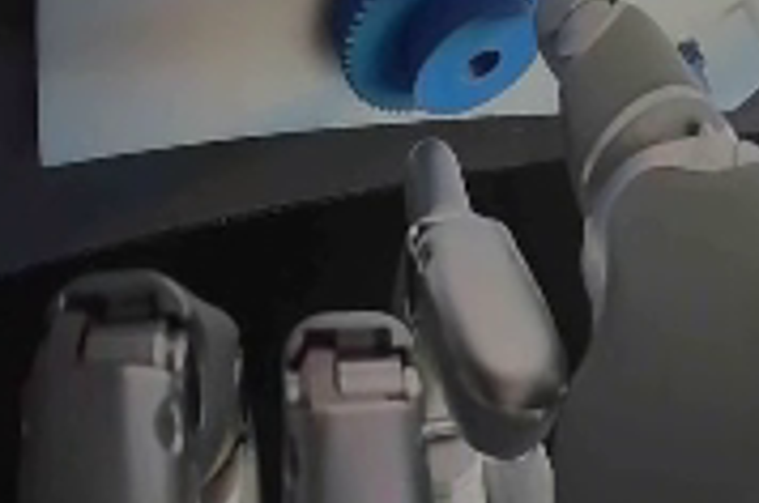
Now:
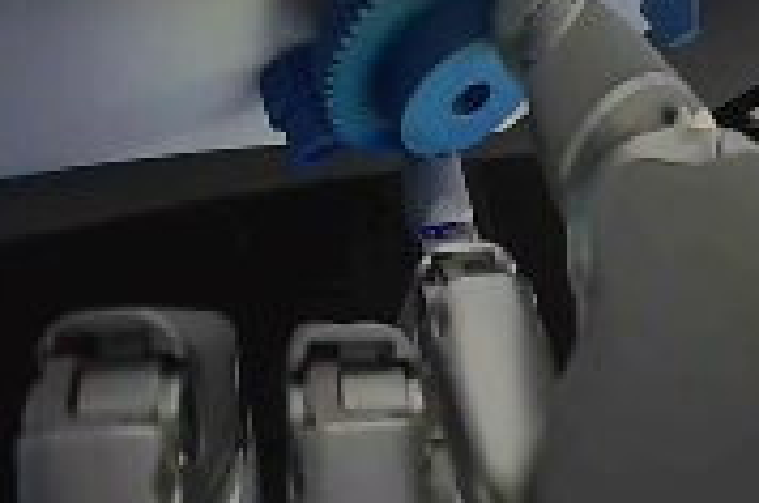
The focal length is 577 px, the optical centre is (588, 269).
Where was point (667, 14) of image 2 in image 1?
out of view
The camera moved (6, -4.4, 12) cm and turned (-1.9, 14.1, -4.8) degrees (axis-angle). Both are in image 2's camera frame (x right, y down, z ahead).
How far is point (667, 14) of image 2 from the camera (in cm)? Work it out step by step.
In image 1: out of view, so can't triangulate
Depth by eye ≈ 19.2 cm
